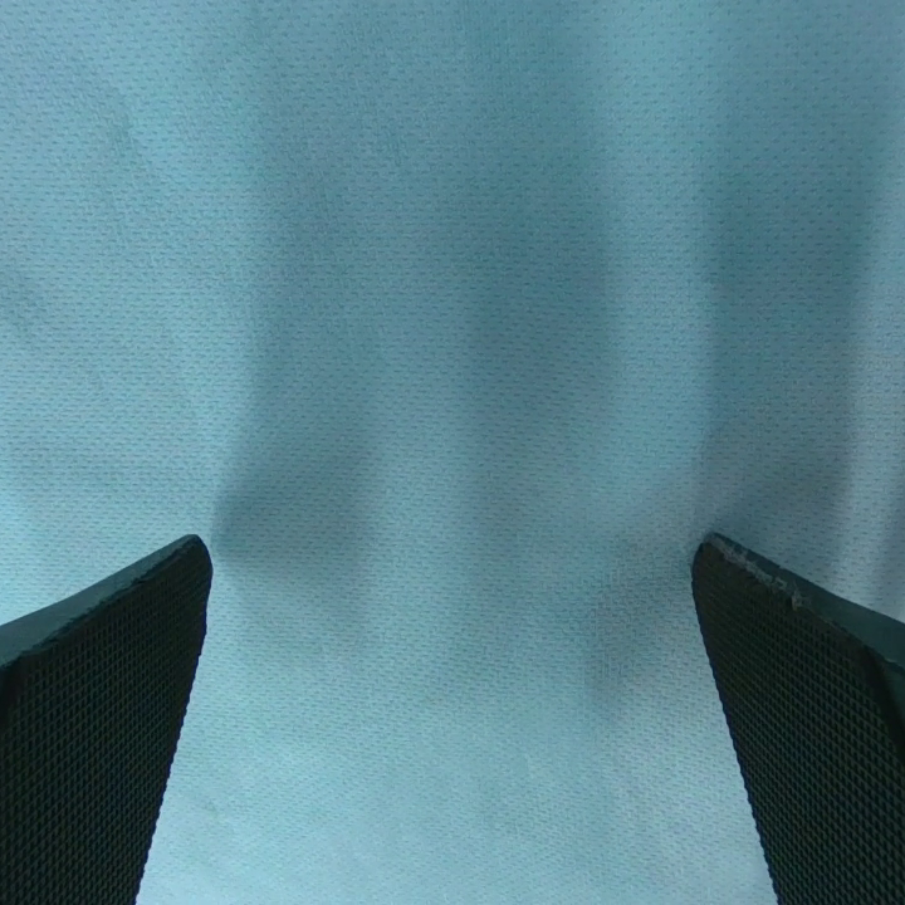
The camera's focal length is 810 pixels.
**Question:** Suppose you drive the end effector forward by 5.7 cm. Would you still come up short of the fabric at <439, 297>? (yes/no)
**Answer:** No.

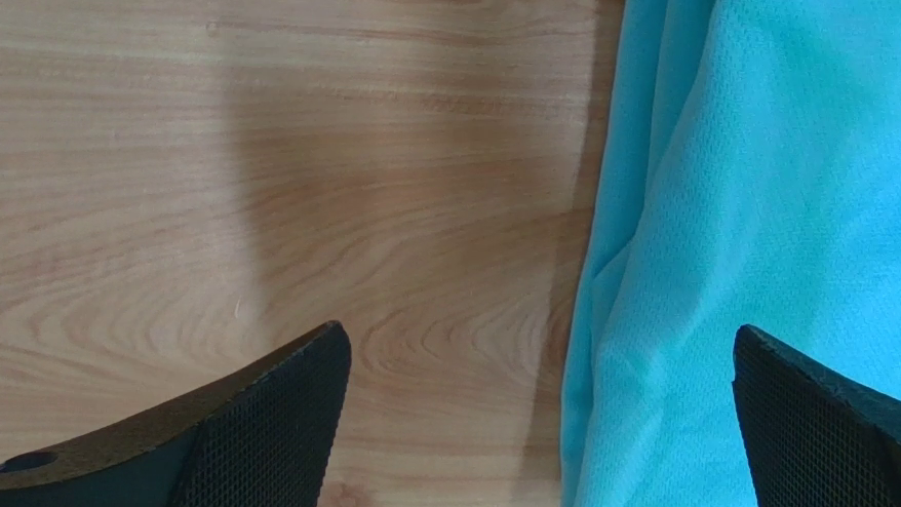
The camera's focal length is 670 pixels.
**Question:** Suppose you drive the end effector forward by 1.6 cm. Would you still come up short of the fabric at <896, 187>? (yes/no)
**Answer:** Yes.

